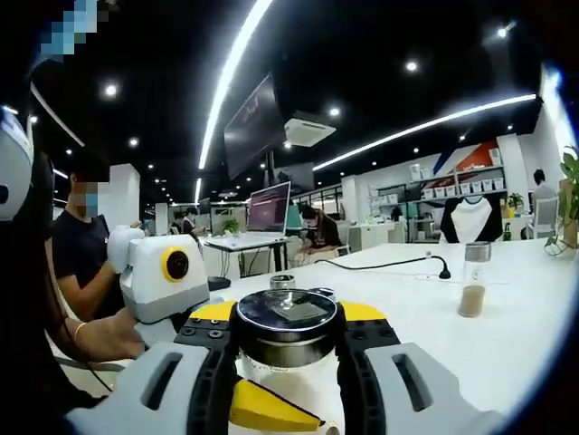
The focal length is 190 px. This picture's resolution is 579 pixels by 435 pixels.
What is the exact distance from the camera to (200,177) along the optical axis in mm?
5513

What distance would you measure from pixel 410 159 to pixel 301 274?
591.3 cm

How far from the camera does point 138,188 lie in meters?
4.131

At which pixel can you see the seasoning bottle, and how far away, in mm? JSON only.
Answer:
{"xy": [287, 325], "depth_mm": 81}

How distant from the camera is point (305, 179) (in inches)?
82.22

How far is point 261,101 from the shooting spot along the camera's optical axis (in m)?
0.741

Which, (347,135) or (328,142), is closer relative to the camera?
(347,135)

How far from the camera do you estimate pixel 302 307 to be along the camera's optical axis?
10.0 cm

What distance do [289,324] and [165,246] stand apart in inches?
4.00

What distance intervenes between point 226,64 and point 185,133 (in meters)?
2.218

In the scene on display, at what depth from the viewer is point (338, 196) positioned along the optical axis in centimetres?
571.9

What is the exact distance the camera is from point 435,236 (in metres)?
3.540

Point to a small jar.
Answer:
(473, 291)

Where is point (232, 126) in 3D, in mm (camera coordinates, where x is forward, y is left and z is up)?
(1016, 332, 543)

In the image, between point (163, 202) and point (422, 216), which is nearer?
point (422, 216)

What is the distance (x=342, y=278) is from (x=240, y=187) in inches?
204.46

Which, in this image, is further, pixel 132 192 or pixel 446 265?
pixel 132 192

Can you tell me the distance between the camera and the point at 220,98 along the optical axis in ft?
6.461

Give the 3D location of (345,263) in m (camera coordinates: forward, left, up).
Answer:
(0.744, -0.235, -0.188)
